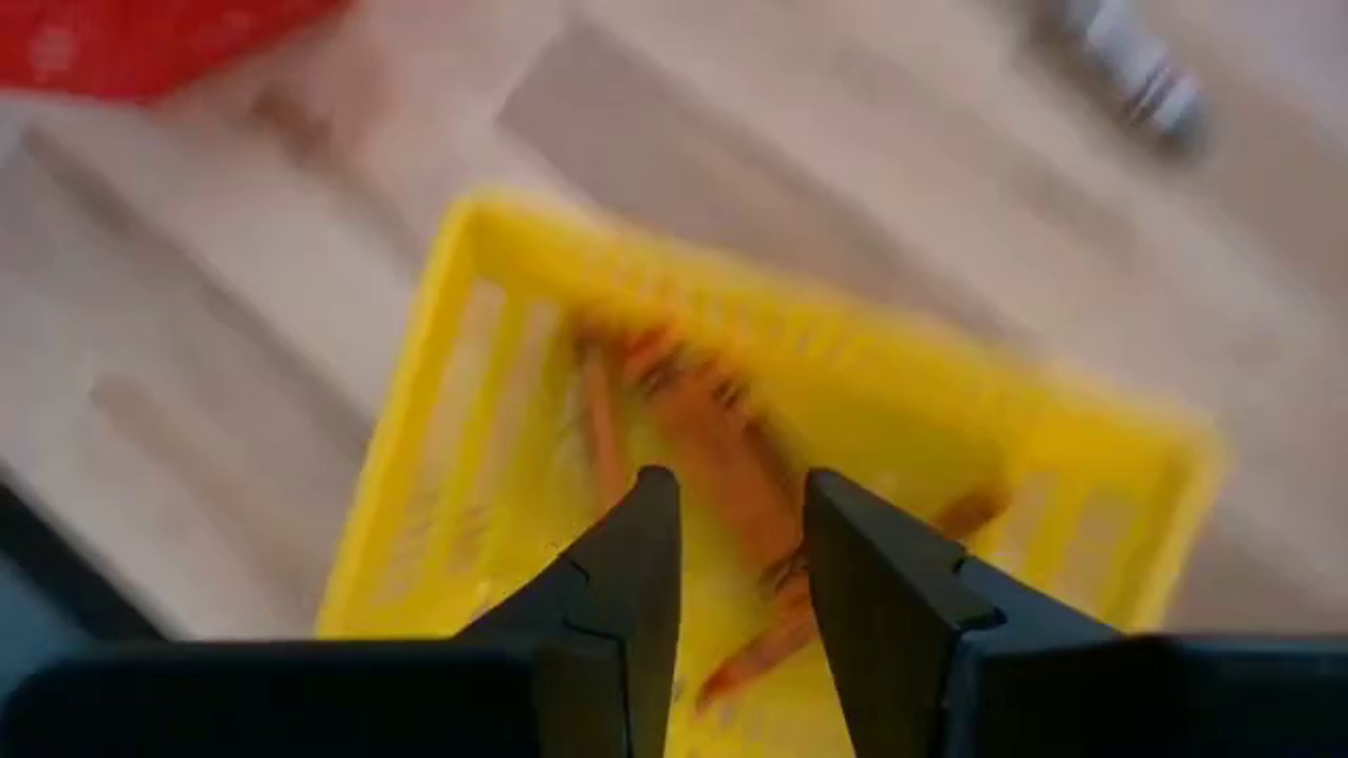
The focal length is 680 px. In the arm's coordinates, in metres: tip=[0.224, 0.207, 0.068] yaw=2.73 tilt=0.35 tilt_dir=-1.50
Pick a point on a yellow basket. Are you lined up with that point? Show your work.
Yellow basket: pixel (780, 401)
Spot straight below the gripper: (773, 436)
Offset right in the image ≈ 0.002 m
Offset up in the image ≈ 0.008 m
Image right, in the arm's axes = (cos(yaw), sin(yaw)) = (cos(2.73), sin(2.73)) = (-0.916, 0.400)
Image up, in the arm's axes = (-sin(yaw), cos(yaw)) = (-0.400, -0.916)
Move = offset right × image right + offset up × image up = 0.002 × (-0.916, 0.400) + 0.008 × (-0.400, -0.916) = (-0.005, -0.007) m
Target = tip + move = (0.224, 0.207) + (-0.005, -0.007) = (0.219, 0.200) m
Length of the move = √((-0.005)² + (-0.007)²) = 0.009 m
Lined up (within 0.02 m)? 0.009 < 0.02, so yes
